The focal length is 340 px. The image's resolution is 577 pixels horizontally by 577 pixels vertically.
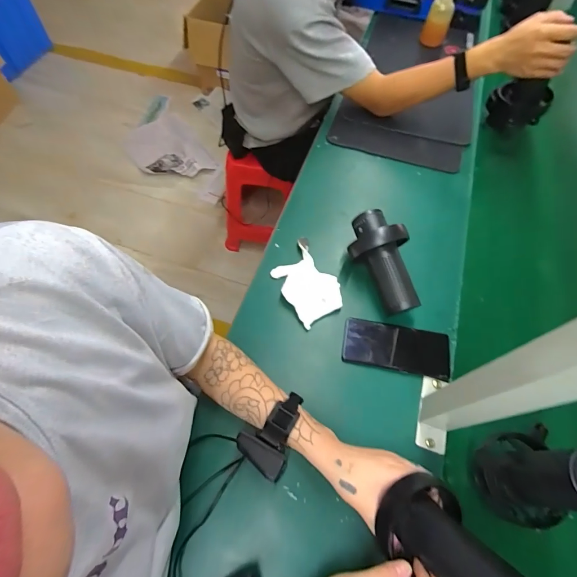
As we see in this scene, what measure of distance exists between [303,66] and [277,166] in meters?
0.368

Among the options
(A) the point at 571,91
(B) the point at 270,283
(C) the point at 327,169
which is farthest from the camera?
(A) the point at 571,91

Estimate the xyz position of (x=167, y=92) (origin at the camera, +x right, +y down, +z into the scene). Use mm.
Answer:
(-669, -1084, 1863)

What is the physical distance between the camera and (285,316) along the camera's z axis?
0.549 m

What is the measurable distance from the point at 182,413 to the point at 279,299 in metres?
0.256

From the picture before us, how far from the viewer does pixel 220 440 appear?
0.456 m

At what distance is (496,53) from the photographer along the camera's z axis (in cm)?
59.7

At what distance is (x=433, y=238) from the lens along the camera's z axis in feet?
2.095

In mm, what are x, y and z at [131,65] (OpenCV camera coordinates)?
(-895, -1275, 1920)

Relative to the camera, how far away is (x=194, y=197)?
1.576 m

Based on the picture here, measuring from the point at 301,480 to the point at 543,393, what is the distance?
29.8cm

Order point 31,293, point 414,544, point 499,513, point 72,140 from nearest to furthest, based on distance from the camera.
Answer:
point 31,293 < point 414,544 < point 499,513 < point 72,140

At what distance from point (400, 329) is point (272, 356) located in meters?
0.207

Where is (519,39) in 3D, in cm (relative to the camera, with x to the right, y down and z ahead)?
(39.2, -42.4, 57.2)

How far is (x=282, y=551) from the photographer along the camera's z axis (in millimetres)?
413

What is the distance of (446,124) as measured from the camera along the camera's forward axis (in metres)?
0.738

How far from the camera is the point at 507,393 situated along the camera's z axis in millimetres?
300

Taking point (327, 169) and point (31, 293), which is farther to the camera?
point (327, 169)

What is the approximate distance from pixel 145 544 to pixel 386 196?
2.147 feet

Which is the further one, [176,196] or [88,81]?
[88,81]

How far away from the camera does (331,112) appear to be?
78.7 centimetres

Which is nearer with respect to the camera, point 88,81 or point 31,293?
point 31,293

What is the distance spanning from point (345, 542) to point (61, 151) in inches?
80.19
